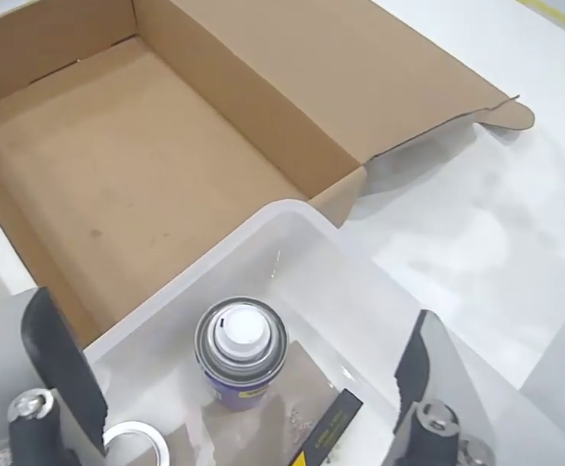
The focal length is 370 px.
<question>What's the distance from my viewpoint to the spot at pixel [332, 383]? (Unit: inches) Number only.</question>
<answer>9.7</answer>
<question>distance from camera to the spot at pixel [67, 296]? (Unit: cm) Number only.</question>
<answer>23.3</answer>
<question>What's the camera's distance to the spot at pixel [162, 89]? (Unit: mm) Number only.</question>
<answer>376</answer>
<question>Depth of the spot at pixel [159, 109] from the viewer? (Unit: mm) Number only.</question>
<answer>362</answer>
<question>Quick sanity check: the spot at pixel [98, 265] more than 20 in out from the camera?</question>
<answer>No</answer>
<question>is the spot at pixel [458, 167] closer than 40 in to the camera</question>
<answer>Yes</answer>
